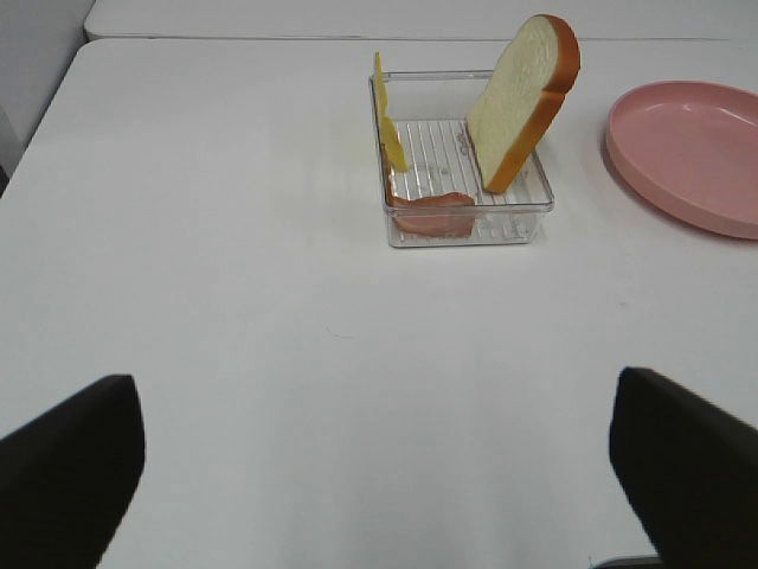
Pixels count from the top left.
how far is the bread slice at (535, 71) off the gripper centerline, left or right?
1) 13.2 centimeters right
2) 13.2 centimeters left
1) 13.2 centimeters right
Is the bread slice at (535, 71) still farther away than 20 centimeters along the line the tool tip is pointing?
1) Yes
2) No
1) Yes
